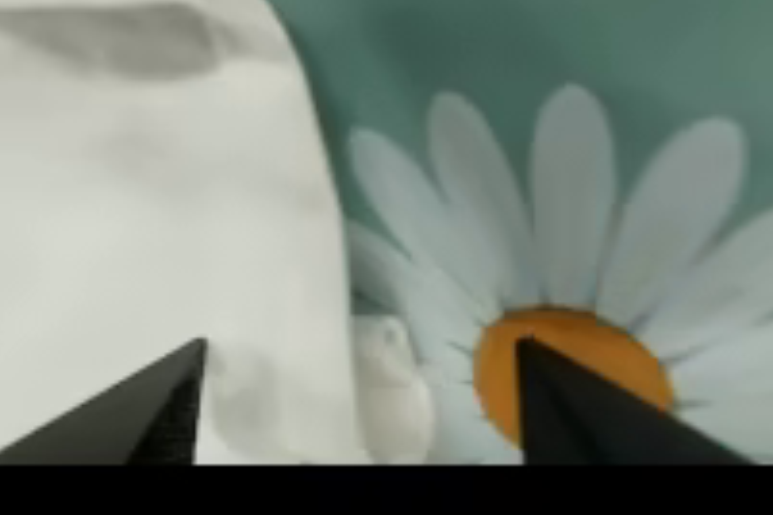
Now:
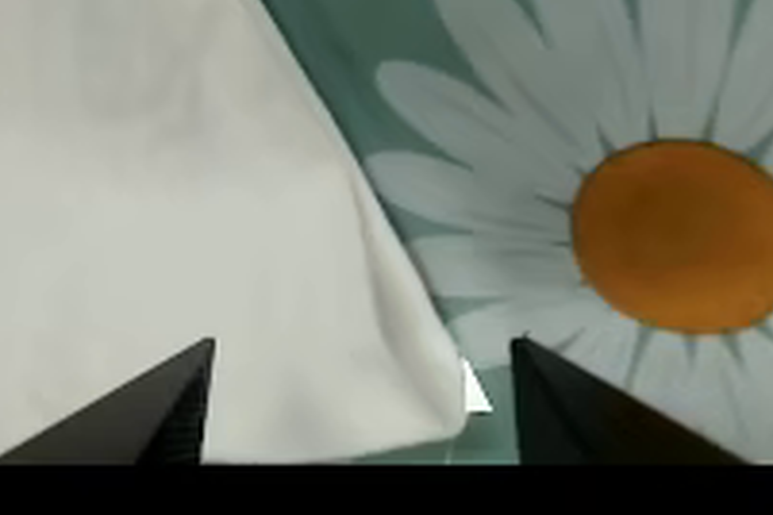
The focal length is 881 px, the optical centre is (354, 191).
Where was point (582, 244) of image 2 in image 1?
[480, 383]
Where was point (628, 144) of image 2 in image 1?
[523, 305]
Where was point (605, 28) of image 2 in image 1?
[503, 207]
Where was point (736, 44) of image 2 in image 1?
[615, 234]
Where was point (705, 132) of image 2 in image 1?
[590, 304]
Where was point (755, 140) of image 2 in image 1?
[633, 315]
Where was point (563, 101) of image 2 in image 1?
[465, 263]
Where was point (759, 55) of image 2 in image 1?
[635, 246]
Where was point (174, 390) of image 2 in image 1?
on the gripper
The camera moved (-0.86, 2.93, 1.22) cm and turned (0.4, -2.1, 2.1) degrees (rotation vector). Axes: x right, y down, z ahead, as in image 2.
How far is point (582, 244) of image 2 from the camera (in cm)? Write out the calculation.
In image 1: (480, 383)
Lens distortion: small
With the camera's turn undone = (480, 383) rotated by (-0.4, 2.1, -2.1) degrees = (520, 385)
Parallax in y = 385 - 244 = 141 px
Pixels from centre = 385 - 191 = 194 px
Depth = (focal length · move down - pixels from centre · move ahead) / parallax = (881 · 2.93 - 194 · 1.22) / 141 = (2581.33 - 236.68) / 141 = 2344.65 / 141 = 16.6 cm
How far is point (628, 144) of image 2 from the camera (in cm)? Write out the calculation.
In image 1: (523, 305)
Lens distortion: small
With the camera's turn undone = (523, 305) rotated by (-0.4, 2.1, -2.1) degrees = (561, 305)
Parallax in y = 305 - 144 = 161 px
Pixels from centre = 305 - 191 = 114 px
Depth = (focal length · move down - pixels from centre · move ahead) / parallax = (881 · 2.93 - 114 · 1.22) / 161 = (2581.33 - 139.08) / 161 = 2442.25 / 161 = 15.2 cm
